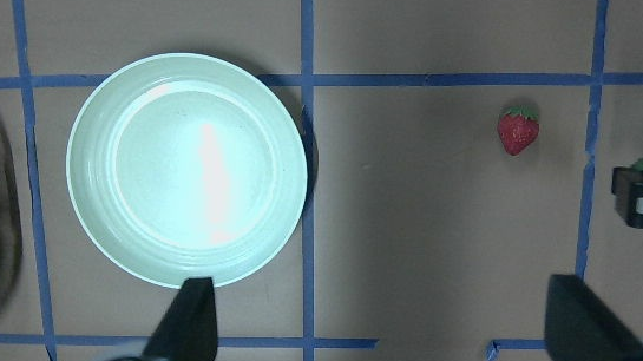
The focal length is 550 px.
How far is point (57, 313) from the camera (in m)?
0.503
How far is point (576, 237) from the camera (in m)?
0.479
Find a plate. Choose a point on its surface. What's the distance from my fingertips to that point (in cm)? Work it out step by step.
Where the fingertips would meet: pixel (379, 293), depth: about 15.9 cm
Plate: pixel (187, 162), depth: about 46.9 cm
Ahead = object depth - fingertip depth = 46.9 - 15.9 = 31.0 cm
Right of the fingertips: about -14.1 cm
Down from the fingertips: about -3.6 cm
Distance = sqrt(ahead^2 + right^2 + down^2) = sqrt(31.0^2 + (-14.1)^2 + (-3.6)^2) = 34.2 cm
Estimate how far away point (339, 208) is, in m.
0.479
